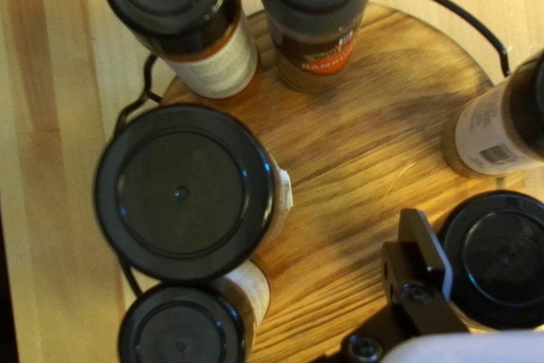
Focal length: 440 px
Estimate the distance from the camera to the black-lidded round jar at column 193, row 185. Reply in plain English.
Along the camera's viewing axis, the black-lidded round jar at column 193, row 185 is 5.1 inches out.
What does the black-lidded round jar at column 193, row 185 measure across? Reply in plain English.
The black-lidded round jar at column 193, row 185 has a width of 2.1 inches.
Report the depth value at the round tray at column 350, row 136. Reply in plain English.
The camera is separated from the round tray at column 350, row 136 by 9.9 inches.
